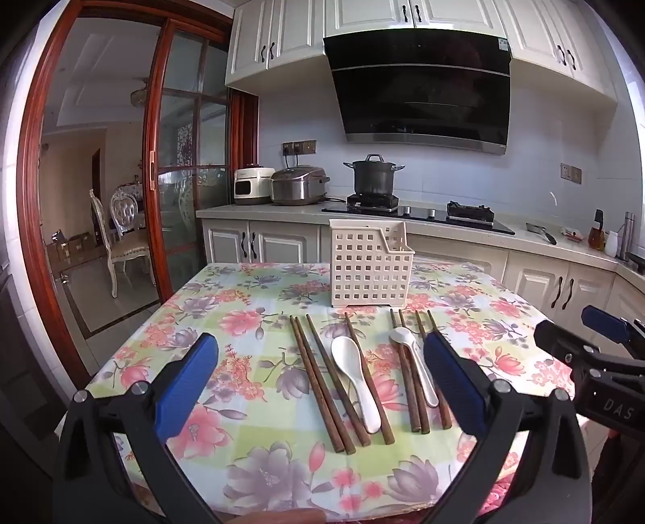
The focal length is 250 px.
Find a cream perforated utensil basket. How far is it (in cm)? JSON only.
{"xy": [369, 266], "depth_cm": 42.2}
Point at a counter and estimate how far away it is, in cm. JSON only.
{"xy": [443, 229], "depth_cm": 77.4}
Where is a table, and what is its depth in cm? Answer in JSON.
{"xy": [242, 464], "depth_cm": 16.4}
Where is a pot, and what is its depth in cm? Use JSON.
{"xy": [373, 175], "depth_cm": 105.2}
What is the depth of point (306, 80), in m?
1.28
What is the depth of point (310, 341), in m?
0.35
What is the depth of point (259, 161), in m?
1.71
